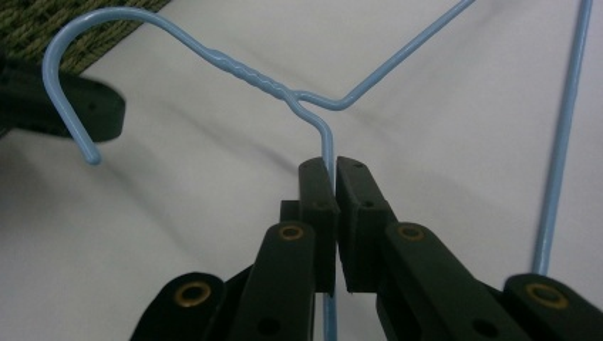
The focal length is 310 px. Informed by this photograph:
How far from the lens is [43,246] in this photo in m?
0.17

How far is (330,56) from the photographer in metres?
0.18

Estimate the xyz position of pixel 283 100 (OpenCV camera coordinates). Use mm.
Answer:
(-9, -40, 173)

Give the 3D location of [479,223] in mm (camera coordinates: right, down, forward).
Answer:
(77, 22, 131)

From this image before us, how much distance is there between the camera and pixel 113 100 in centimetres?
13.8

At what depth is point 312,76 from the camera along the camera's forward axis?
180mm

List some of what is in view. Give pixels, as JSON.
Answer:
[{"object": "thin blue wire coat hanger", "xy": [323, 138]}]

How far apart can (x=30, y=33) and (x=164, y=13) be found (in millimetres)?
82

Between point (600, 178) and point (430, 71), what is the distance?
0.289ft

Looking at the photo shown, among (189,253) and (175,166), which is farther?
(175,166)

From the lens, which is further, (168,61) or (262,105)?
(168,61)

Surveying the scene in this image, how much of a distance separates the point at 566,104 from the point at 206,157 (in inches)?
7.13

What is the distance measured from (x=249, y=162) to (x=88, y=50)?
0.15 metres

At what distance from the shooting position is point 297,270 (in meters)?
0.06

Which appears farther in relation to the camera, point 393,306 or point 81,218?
point 81,218

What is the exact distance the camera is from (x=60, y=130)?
0.14 meters

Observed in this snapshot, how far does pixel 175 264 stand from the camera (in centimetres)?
15.1

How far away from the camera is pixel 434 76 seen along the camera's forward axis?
16.4 cm
